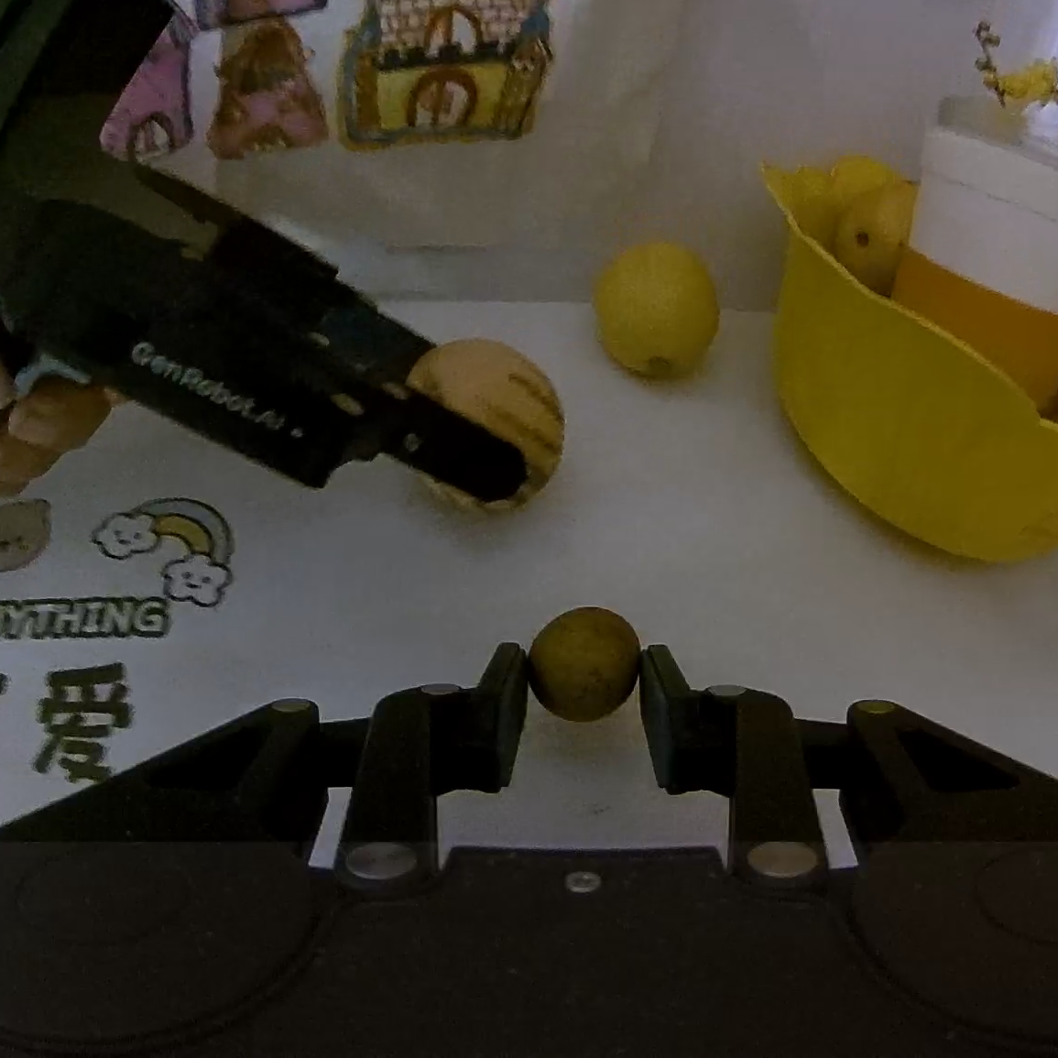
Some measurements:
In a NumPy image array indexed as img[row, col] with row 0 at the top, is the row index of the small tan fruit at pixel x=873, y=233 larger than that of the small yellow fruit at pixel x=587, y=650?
No.
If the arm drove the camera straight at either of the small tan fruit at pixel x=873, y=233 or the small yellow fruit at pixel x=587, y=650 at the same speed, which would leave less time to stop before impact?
The small yellow fruit.
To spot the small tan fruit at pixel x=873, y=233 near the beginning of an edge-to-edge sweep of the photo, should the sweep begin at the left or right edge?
Right.
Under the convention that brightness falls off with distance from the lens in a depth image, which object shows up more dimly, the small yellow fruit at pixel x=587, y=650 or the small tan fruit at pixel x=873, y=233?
The small tan fruit.
